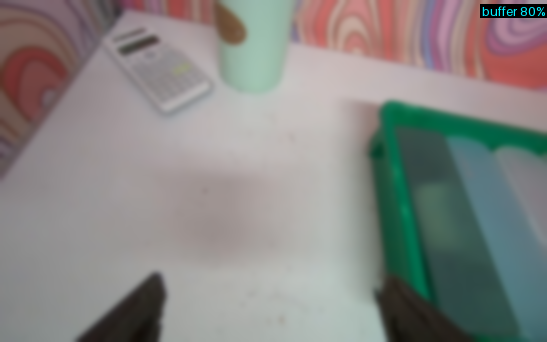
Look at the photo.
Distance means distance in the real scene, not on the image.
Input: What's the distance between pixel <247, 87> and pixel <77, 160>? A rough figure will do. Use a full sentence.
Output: Going straight from pixel <247, 87> to pixel <77, 160> covers 228 mm.
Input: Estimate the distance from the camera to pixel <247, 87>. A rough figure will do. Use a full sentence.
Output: The scene depth at pixel <247, 87> is 331 mm.
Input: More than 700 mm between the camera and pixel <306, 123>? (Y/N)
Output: N.
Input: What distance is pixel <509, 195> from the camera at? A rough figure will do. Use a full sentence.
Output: The camera is separated from pixel <509, 195> by 277 mm.
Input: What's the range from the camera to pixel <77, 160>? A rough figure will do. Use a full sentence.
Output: Pixel <77, 160> is at a depth of 253 mm.
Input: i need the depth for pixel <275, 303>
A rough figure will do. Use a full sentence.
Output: The range from the camera to pixel <275, 303> is 221 mm.
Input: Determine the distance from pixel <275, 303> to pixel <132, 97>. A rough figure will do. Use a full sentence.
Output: The segment joining pixel <275, 303> and pixel <132, 97> has a length of 303 mm.
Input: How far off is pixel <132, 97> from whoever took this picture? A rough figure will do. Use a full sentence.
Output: The scene depth at pixel <132, 97> is 303 mm.
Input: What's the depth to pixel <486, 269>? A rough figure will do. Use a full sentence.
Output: From the lens, pixel <486, 269> is about 225 mm away.
